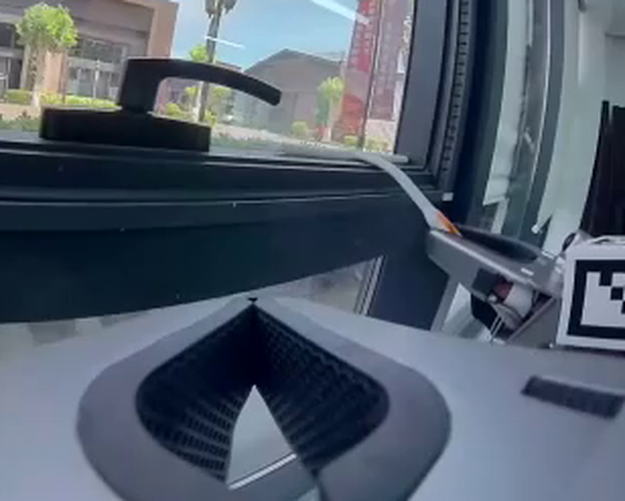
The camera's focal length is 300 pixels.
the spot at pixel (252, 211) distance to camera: 0.210 metres
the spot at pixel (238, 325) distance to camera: 0.105 metres
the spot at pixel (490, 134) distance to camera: 0.431 metres
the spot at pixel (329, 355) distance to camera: 0.084 metres
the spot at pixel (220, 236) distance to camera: 0.208 metres
